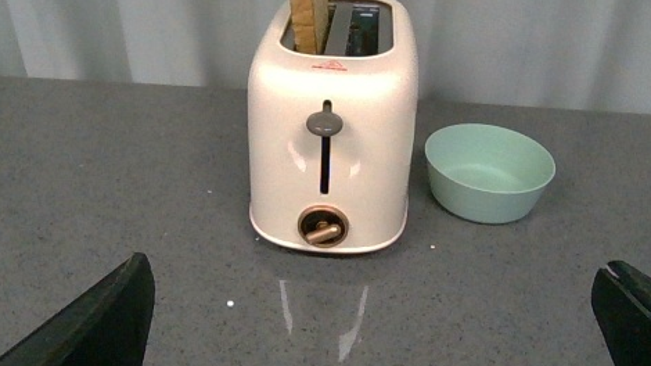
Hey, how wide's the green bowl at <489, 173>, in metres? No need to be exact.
0.11 m
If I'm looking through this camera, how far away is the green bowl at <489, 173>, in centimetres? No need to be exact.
56 cm
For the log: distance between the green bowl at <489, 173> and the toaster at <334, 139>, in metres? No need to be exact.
0.25 m
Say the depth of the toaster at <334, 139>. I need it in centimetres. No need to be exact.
38 cm
